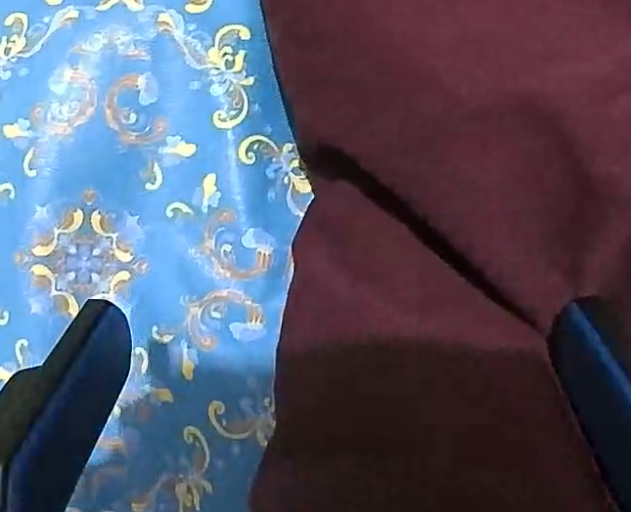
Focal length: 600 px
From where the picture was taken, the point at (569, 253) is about twelve centimetres away.
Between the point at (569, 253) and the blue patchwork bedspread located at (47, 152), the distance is thirteen centimetres.
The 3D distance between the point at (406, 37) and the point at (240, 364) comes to nine centimetres.
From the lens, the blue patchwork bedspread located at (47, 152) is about fifteen centimetres away.
